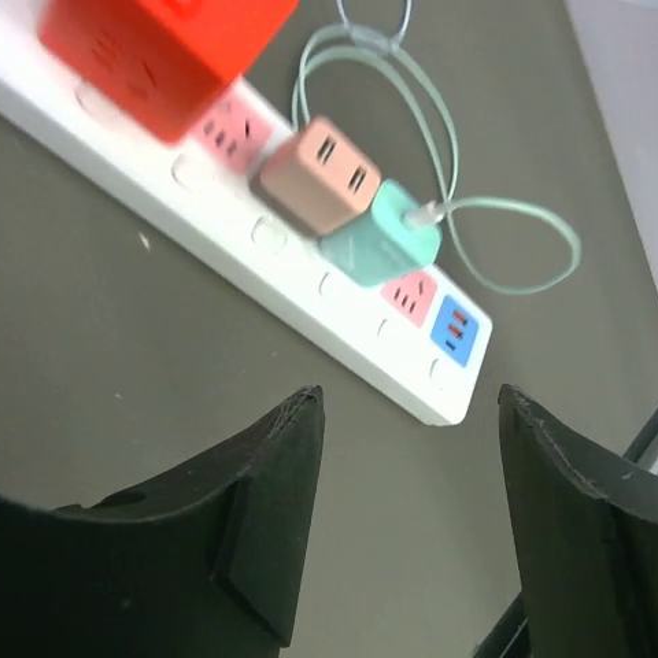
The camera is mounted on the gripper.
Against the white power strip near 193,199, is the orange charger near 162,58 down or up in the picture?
up
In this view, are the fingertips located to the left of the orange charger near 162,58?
no
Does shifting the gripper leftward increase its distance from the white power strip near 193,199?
no
